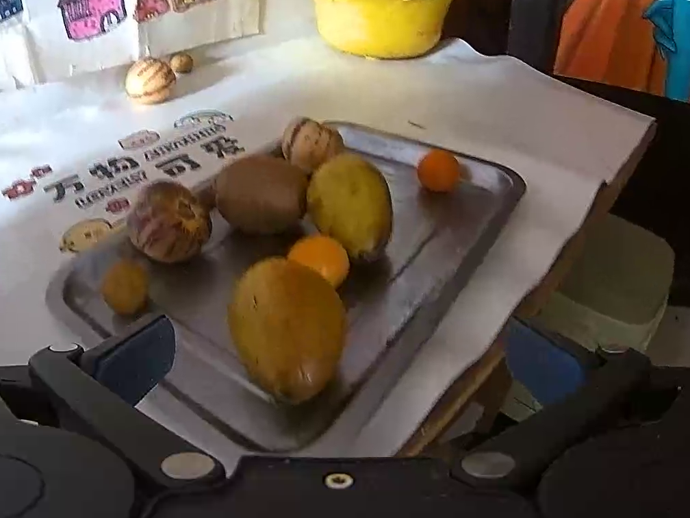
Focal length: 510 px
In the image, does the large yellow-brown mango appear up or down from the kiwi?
Down.
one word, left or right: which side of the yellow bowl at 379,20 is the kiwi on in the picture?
Left.
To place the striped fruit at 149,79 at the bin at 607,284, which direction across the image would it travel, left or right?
Right.
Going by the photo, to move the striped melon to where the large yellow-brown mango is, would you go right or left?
Right.
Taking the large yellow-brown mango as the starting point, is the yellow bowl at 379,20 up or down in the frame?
Up.
